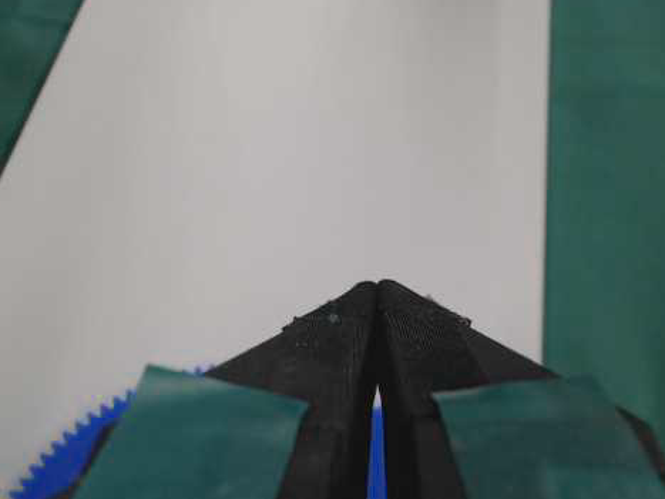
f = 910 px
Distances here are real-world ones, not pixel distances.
Measured point to point, the spot at pixel (328, 39) and the spot at pixel (173, 310) are 0.152 m apart.
The camera depth at the spot at pixel (328, 39) is 0.408 m.
Seen from the camera, the spot at pixel (587, 328) lies at a depth of 0.332 m.
The distance separating the spot at pixel (211, 177) and the spot at pixel (568, 0) is roughly 0.208 m.
Looking through the camera, the spot at pixel (173, 310) is about 0.326 m away.
Seen from the camera, of the spot at pixel (568, 0) and the spot at pixel (211, 177) the further one is the spot at pixel (568, 0).
